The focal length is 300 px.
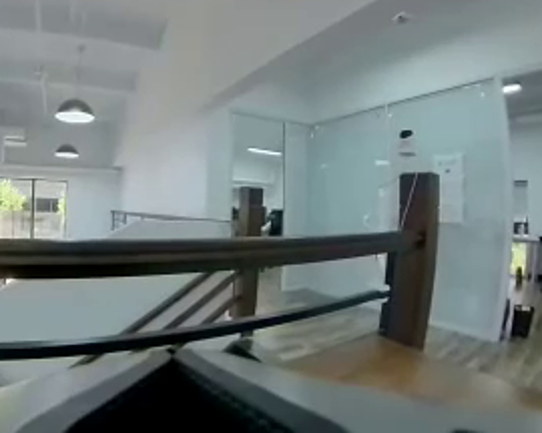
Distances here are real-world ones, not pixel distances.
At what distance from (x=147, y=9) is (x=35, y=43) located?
189.3 cm

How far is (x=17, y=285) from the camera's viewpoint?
61.78 inches

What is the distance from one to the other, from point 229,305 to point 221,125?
219.5cm

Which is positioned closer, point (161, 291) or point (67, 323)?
point (67, 323)

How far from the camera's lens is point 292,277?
4.80 metres

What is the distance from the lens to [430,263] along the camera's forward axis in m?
1.51

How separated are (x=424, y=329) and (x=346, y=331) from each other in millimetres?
1776

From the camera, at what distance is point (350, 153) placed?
13.564ft

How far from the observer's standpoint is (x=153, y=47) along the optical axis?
3972 mm

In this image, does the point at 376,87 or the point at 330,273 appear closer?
the point at 376,87

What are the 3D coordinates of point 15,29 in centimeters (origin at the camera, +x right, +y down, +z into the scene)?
(-328.7, -262.2, 266.8)

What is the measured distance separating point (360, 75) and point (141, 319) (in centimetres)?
373.5

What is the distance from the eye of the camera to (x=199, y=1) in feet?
9.94

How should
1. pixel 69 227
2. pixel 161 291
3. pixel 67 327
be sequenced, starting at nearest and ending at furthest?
pixel 67 327
pixel 161 291
pixel 69 227

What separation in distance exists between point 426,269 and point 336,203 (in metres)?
2.86

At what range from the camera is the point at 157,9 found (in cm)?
343.6

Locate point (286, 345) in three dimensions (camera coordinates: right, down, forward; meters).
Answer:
(0.185, 1.238, 2.907)

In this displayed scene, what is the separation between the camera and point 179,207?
4.25m

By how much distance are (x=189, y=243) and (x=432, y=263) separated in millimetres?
1311

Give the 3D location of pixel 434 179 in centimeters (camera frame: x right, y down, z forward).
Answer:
(81.6, -17.1, 151.6)

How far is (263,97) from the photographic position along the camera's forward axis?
4.02 m

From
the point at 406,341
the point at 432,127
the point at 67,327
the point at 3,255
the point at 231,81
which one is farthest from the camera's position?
the point at 432,127

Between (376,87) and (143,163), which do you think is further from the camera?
(143,163)
